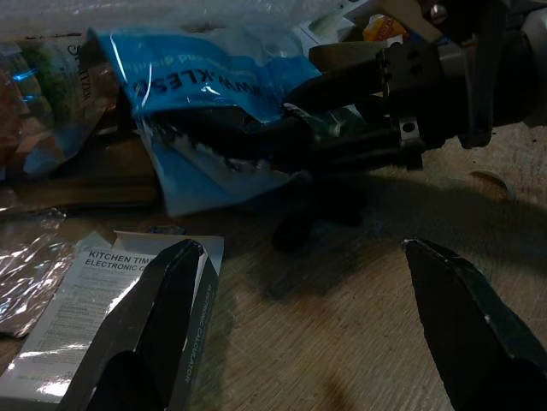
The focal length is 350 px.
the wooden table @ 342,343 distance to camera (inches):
6.1
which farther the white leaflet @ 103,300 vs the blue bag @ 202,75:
blue bag
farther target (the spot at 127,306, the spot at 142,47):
spot at 142,47
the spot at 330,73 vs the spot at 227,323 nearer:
spot at 227,323
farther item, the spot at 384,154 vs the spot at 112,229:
spot at 112,229
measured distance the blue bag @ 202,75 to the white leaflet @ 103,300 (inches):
4.7
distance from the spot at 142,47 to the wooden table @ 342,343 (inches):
6.8
